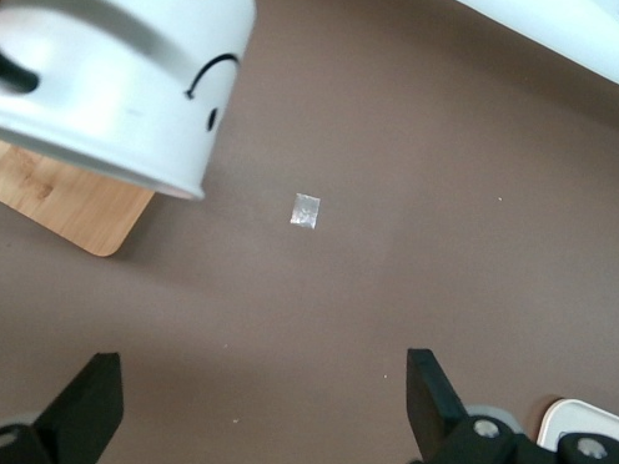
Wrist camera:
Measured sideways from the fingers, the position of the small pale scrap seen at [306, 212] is 1.8cm right.
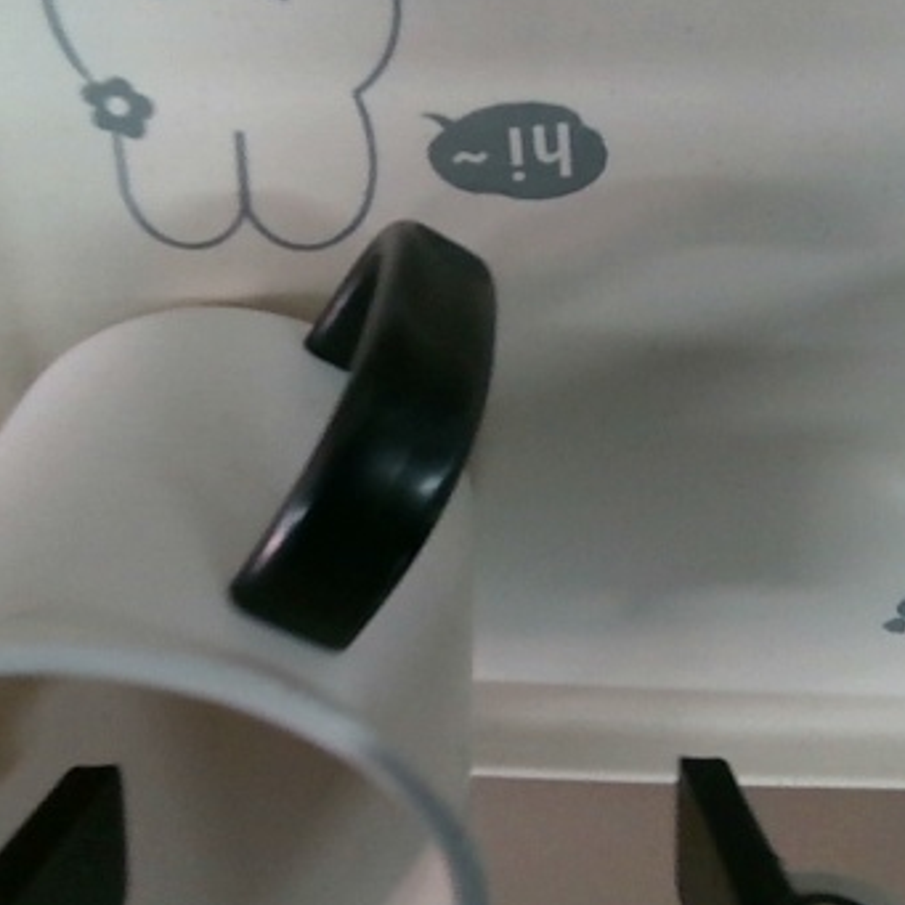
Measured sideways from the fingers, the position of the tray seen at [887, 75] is 7.4cm right.
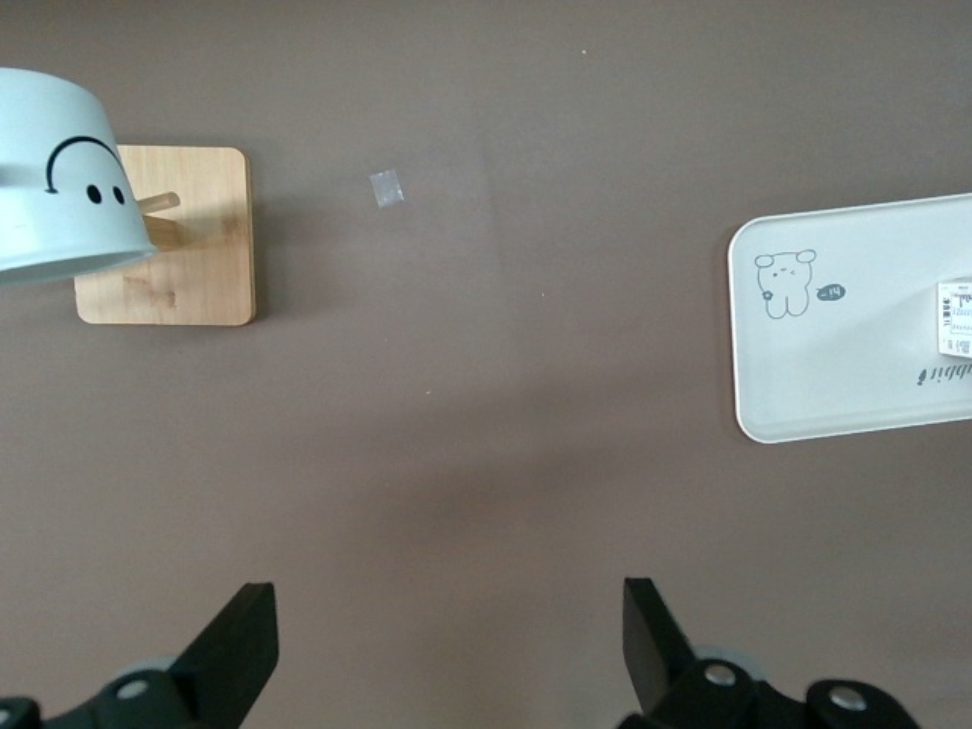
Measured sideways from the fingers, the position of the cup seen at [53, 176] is 19.5cm left.
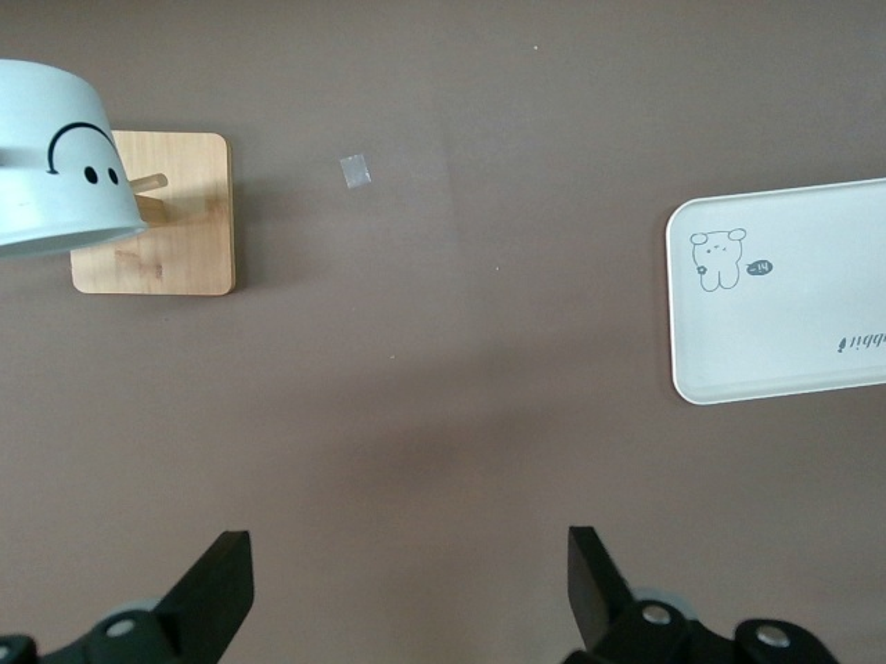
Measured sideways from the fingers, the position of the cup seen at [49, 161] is 19.4cm left.
